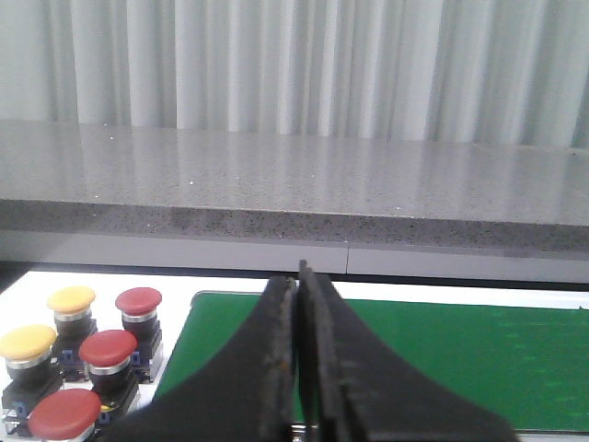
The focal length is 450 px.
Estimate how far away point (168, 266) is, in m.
0.60
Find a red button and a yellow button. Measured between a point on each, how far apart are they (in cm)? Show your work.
Red button: at (62, 416), depth ≈ 27.1 cm
Yellow button: at (25, 343), depth ≈ 33.6 cm
Gap in the image plane ≈ 6.5 cm
Depth gap = 33.6 - 27.1 = 6.5 cm
Total distance = sqrt(gap in the image plane^2 + depth gap^2) = sqrt(6.5^2 + 6.5^2) = 9.2 cm
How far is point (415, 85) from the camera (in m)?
1.04
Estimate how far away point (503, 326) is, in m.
0.40
